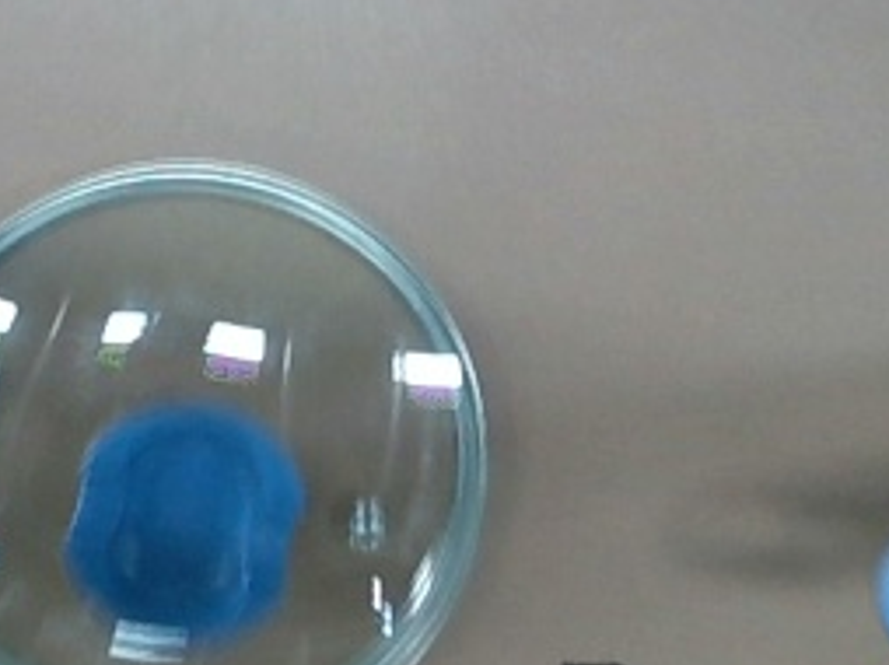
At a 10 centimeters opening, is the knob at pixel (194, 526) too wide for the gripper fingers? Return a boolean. false
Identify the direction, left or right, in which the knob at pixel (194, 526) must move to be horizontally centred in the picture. right
